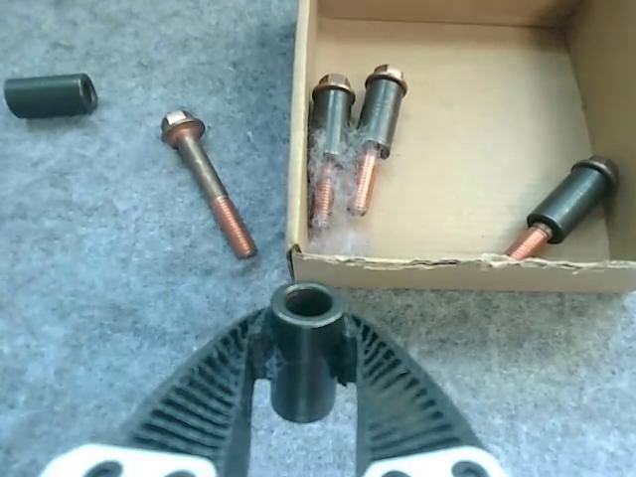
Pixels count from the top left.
<question>Estimate the camera's range to the cardboard box at 436,266. [meters] Answer in JSON.</question>
<answer>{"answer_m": 0.151}</answer>
<question>From where this photo was taken, how far away is the black sleeve at 309,373 (meters)? Answer in JSON.</question>
<answer>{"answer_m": 0.115}</answer>
<question>Camera-wise, pixel 357,119 or pixel 524,277, which is closer? Answer in JSON.</question>
<answer>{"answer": "pixel 524,277"}</answer>
<question>Estimate the distance that separates the cardboard box at 436,266 and pixel 320,239. [meters] Answer in JSON.</question>
<answer>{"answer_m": 0.061}</answer>
<question>What's the camera's distance to pixel 76,183 (meters)? Answer in JSON.</question>
<answer>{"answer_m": 0.206}</answer>
<question>Pixel 143,175 is how far from the camera (meters)? Answer in JSON.</question>
<answer>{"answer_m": 0.209}</answer>
<question>How far is pixel 368,122 from where the picture was taken (meters)? Answer in JSON.</question>
<answer>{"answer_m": 0.204}</answer>
<question>For this image, determine the depth of pixel 228,229. [meters] Answer in JSON.</question>
<answer>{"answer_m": 0.195}</answer>
